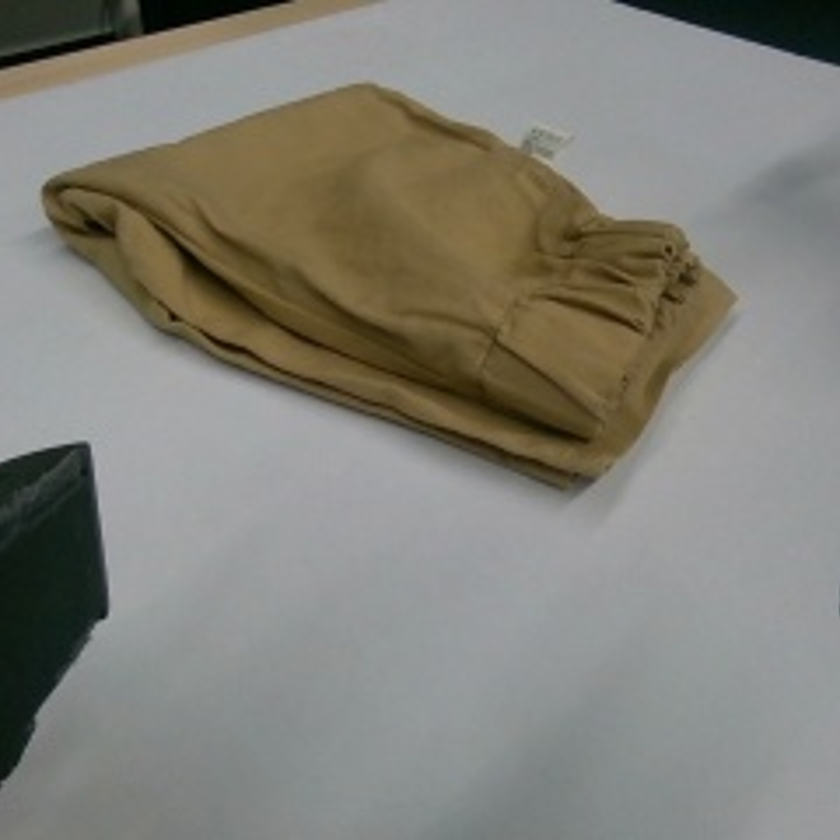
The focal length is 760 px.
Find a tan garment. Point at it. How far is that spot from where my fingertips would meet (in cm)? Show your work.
Where the fingertips would meet: pixel (470, 470), depth ~ 11.4 cm
Tan garment: pixel (351, 243), depth ~ 26.5 cm
Ahead = object depth - fingertip depth = 26.5 - 11.4 = 15.1 cm
Right of the fingertips ~ -2.9 cm
Down from the fingertips ~ -6.9 cm
Straight-line distance = sqrt(ahead**2 + right**2 + down**2) = sqrt(15.1**2 + (-2.9)**2 + (-6.9)**2) = 16.9 cm
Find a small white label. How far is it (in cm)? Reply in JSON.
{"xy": [544, 145], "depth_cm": 32.7}
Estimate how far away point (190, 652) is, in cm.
17.9
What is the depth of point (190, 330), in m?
0.253
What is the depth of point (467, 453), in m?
0.231
